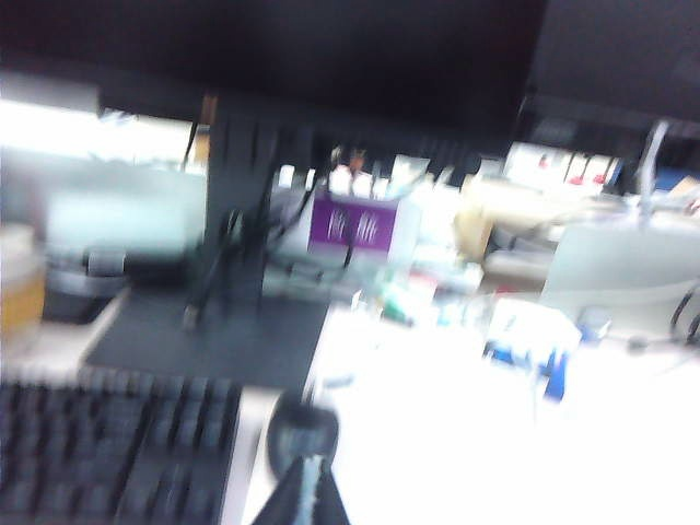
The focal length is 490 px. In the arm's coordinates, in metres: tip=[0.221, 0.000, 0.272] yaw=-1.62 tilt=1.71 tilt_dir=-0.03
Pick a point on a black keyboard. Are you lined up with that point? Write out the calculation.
Black keyboard: pixel (120, 447)
Where the gripper would land if it went straight down: below the picture
Gap right in the picture ≈ -0.144 m
Gap up in the picture ≈ 0.218 m
Picture right, in the arm's axes = (cos(yaw), sin(yaw)) = (cos(-1.62), sin(-1.62)) = (-0.049, -0.999)
Picture up, in the arm's axes = (-sin(yaw), cos(yaw)) = (0.999, -0.049)
Move = gap right · picture right + gap up · picture up = -0.144 · (-0.049, -0.999) + 0.218 · (0.999, -0.049) = (0.225, 0.133) m
Goal = tip + move = (0.221, 0.000) + (0.225, 0.133) = (0.446, 0.133) m
Distance to move = √(0.225² + 0.133²) = 0.261 m
Lined up (within 0.02 m)? 0.261 ≥ 0.02, so no
